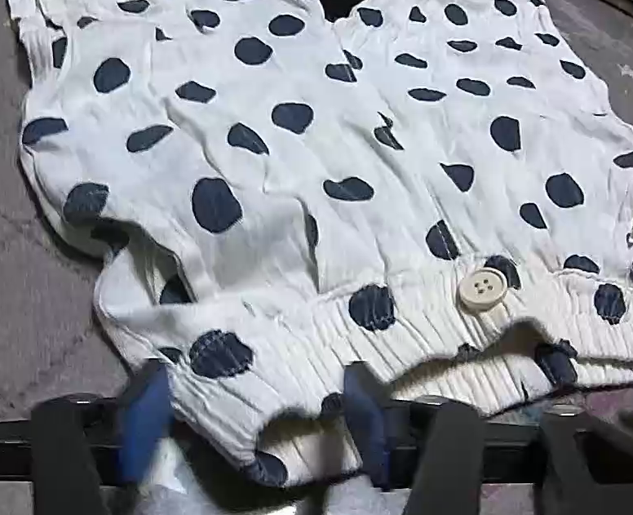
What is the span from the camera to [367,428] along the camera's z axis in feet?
0.41

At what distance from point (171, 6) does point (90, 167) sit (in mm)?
178

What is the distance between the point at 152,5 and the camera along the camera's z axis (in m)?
0.34

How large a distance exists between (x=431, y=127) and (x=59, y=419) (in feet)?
0.79

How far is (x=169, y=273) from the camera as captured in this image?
0.20 m

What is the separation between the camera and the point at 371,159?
0.26 meters

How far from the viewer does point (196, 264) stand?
192 millimetres

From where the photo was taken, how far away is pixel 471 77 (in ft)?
1.16

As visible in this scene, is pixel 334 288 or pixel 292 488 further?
pixel 334 288

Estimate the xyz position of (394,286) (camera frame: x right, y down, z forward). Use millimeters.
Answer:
(27, 10, 210)

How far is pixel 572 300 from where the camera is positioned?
0.23 m

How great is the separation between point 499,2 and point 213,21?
0.25 metres

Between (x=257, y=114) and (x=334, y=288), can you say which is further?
(x=257, y=114)

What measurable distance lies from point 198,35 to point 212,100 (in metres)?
0.07

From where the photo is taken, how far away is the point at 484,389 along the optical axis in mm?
200

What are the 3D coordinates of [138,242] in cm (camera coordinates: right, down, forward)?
(-5.9, -0.5, 19.7)

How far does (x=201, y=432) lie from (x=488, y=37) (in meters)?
0.36

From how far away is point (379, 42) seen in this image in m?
0.36

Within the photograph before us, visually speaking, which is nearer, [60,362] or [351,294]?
[60,362]

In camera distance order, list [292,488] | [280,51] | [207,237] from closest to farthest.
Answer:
[292,488]
[207,237]
[280,51]

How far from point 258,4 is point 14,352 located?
0.28 m

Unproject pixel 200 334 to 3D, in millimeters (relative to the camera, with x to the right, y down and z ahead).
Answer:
(-34, 23, 177)

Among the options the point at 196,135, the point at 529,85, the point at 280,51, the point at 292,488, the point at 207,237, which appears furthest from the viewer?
the point at 529,85
